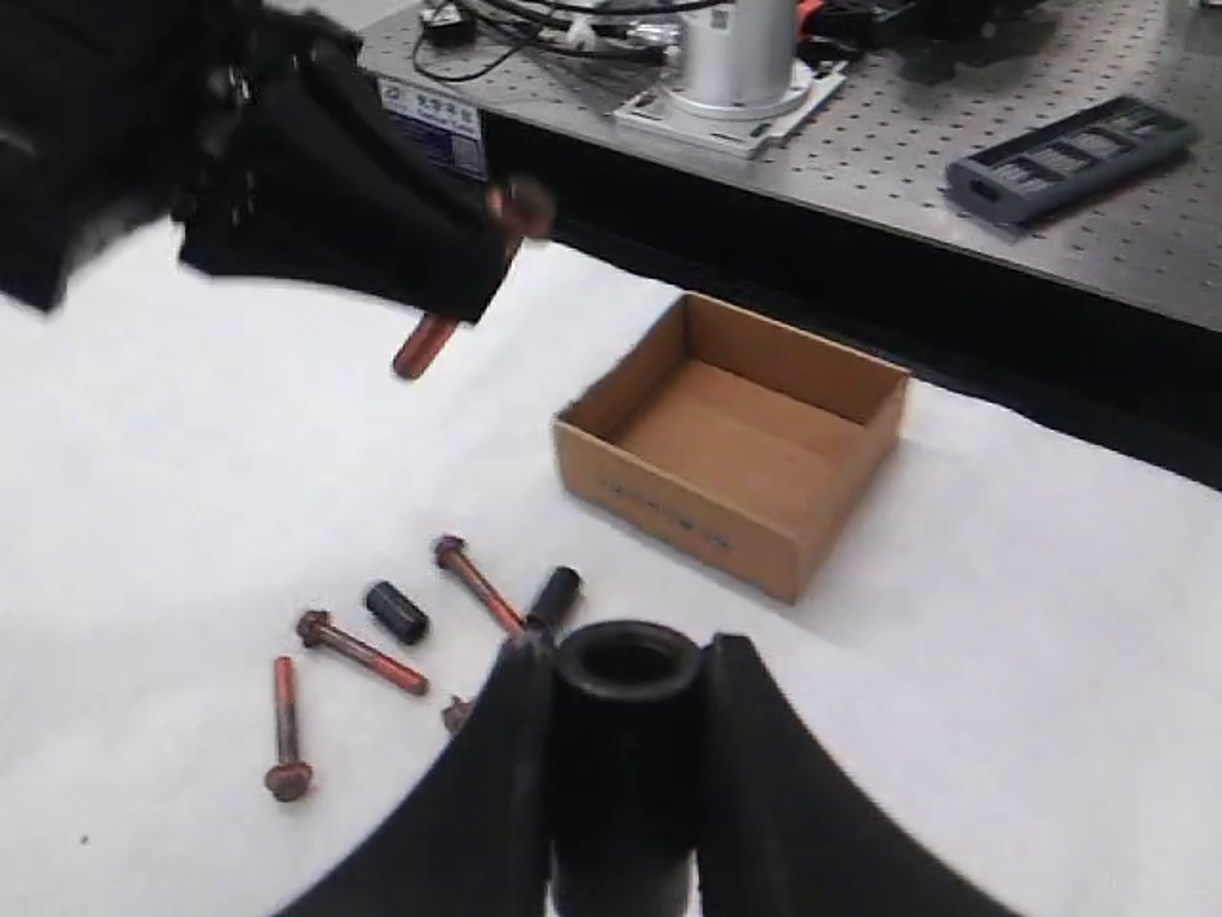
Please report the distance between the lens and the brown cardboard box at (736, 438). 51.1 centimetres.
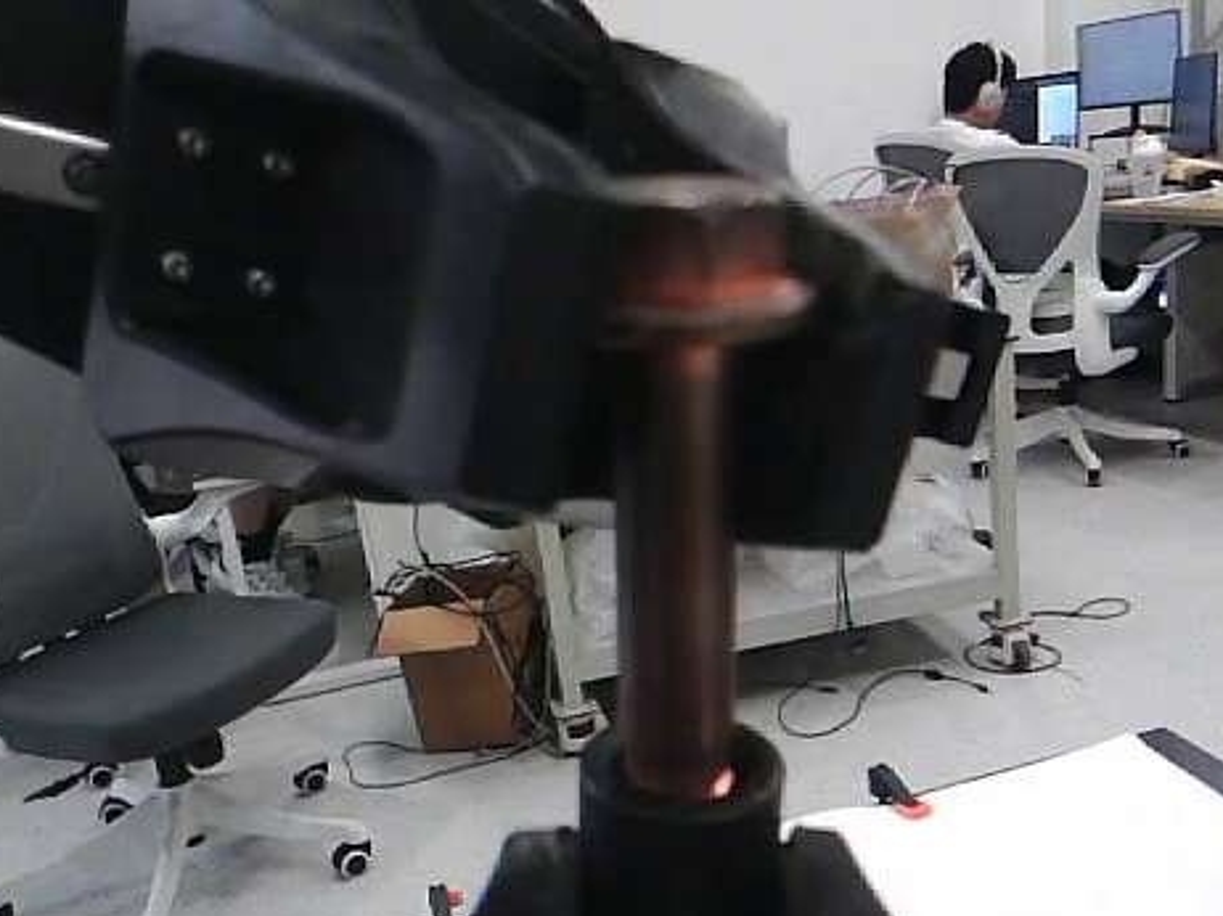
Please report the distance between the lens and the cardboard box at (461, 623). 243.5 centimetres.
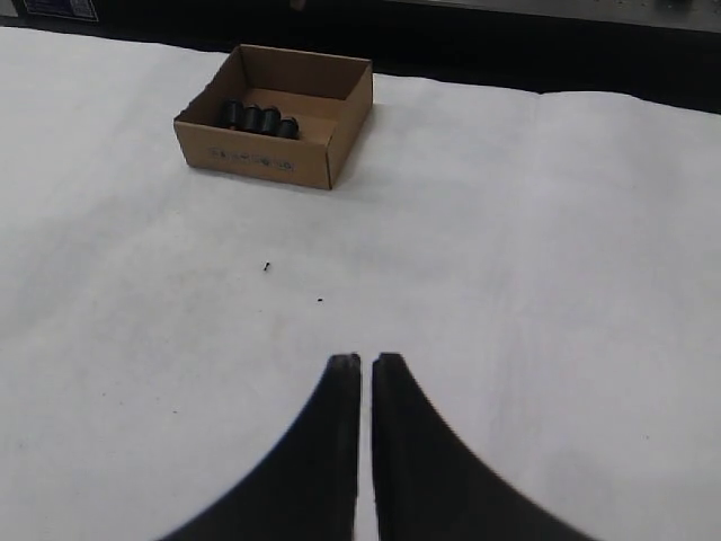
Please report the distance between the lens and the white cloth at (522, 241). 45.7 centimetres.
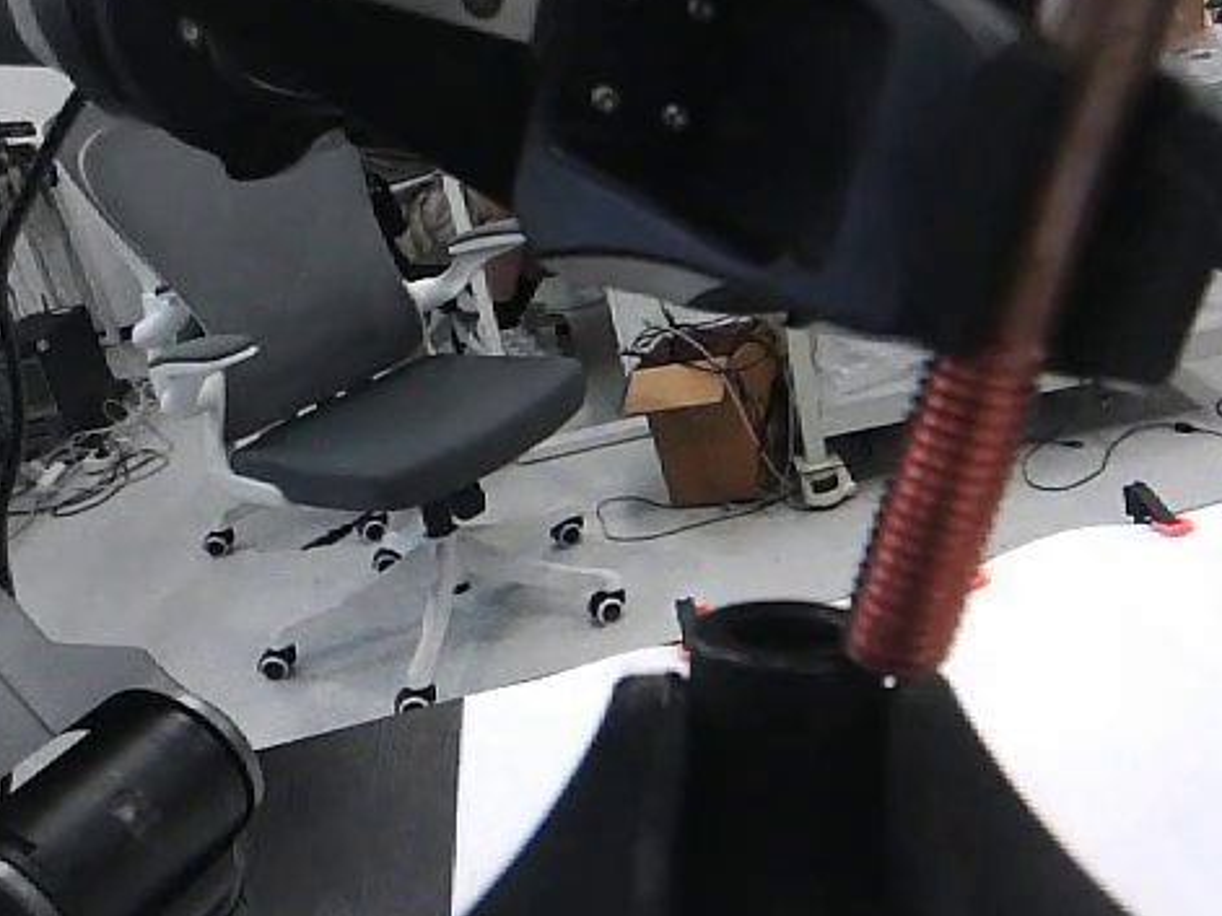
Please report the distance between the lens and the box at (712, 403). 238.6 centimetres.
